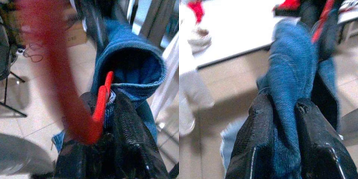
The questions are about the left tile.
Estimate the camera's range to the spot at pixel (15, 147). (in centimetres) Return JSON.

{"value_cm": 35.7}

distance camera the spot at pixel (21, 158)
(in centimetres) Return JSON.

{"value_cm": 36.5}

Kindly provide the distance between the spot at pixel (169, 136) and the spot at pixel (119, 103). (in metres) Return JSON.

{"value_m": 1.131}

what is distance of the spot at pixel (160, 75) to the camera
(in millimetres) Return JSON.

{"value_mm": 85}

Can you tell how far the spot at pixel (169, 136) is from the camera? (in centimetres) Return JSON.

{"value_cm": 101.6}

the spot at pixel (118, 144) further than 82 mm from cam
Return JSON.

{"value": false}

